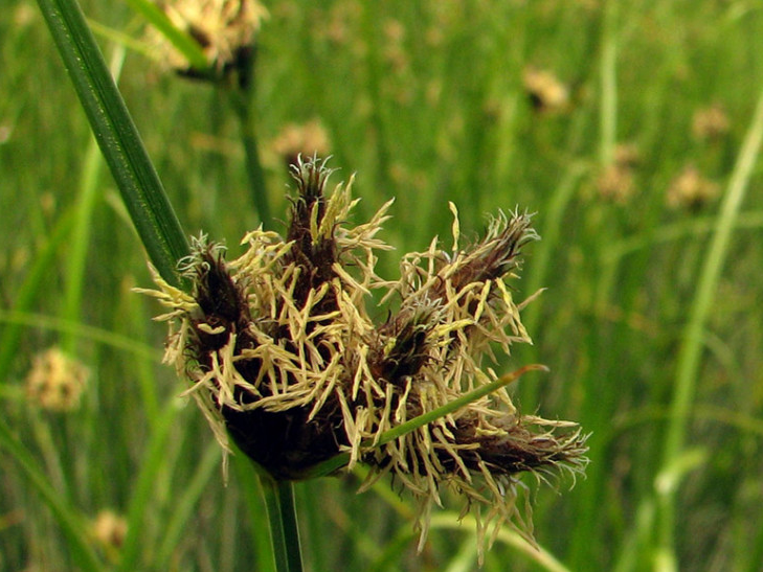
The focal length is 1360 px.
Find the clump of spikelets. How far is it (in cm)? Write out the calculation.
Pixel: (357, 365)
Endpoints: (156, 279), (582, 443)
Span in pixels = sqrt((582 - 156)**2 + (443 - 279)**2) = 456 px
Physical span ~ 3.8 cm
Depth = focal length * physical span / span in pixels = 1360 * 3.8 / 456 = 11.3 cm
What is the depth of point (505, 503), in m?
0.115
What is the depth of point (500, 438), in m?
0.113
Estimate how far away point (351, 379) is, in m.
0.112
